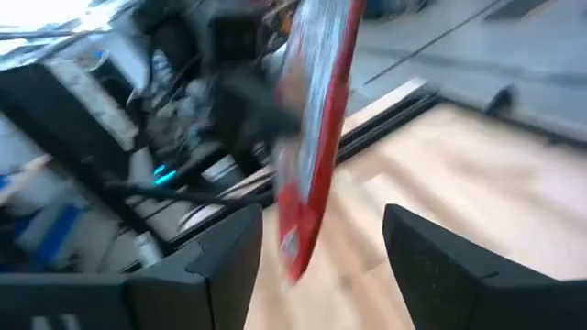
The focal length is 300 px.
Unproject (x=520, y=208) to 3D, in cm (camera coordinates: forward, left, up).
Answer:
(42.4, -31.8, -5.8)

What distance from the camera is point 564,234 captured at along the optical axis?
1.217 feet

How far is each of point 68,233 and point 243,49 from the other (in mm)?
3153

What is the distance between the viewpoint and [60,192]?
270.9cm

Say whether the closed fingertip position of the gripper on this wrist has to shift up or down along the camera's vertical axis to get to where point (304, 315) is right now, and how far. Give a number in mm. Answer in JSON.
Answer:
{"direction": "down", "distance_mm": 202}

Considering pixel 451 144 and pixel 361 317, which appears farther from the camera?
pixel 451 144

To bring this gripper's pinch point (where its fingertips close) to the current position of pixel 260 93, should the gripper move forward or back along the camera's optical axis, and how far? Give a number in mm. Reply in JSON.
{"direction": "forward", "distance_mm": 110}

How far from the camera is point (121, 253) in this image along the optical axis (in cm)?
271.9

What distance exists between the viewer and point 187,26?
11.63 inches

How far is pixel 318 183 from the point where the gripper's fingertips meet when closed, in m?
0.02

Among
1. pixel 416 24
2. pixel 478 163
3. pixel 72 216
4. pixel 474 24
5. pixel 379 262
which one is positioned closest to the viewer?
pixel 379 262

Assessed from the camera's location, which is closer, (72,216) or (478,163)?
(478,163)

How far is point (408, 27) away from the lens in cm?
441.5

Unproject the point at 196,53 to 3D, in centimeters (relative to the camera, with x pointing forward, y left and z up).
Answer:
(29.2, 9.9, 11.2)

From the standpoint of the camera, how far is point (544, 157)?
47.3 centimetres

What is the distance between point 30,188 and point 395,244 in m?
3.28

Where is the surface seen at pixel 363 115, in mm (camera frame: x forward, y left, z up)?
(837, -184, 148)

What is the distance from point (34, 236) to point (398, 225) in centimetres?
305.3

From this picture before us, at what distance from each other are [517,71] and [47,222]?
13.404 feet

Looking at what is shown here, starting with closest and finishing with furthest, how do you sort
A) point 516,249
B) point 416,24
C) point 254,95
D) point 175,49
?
point 254,95 < point 175,49 < point 516,249 < point 416,24

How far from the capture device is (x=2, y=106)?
49.9cm

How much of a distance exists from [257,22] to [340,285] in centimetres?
38.0

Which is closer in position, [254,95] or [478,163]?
[254,95]

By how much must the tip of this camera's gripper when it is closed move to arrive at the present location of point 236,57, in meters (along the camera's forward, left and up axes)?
(0.160, 0.066, 0.118)

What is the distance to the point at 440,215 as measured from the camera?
47.7cm

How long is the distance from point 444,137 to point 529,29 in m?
3.22

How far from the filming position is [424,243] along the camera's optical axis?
0.08 metres
